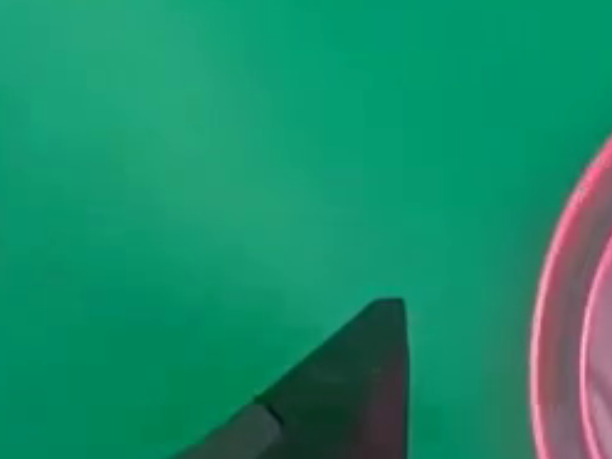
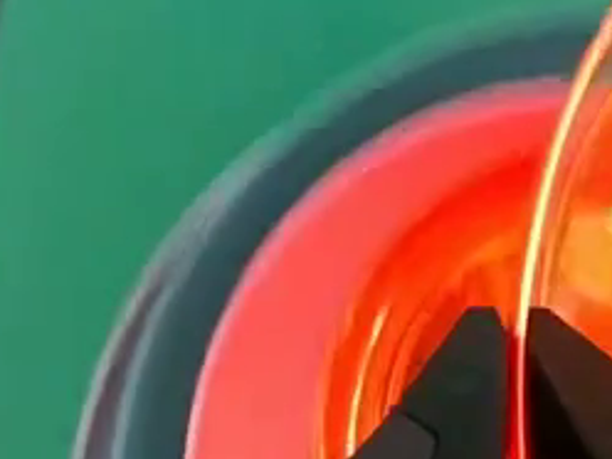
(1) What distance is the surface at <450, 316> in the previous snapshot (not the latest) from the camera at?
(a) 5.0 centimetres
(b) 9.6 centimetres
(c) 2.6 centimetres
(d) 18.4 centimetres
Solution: d
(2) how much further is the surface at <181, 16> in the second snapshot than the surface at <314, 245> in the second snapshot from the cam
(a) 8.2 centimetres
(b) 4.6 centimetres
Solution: b
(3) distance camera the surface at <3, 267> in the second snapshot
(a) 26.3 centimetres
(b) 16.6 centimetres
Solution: a
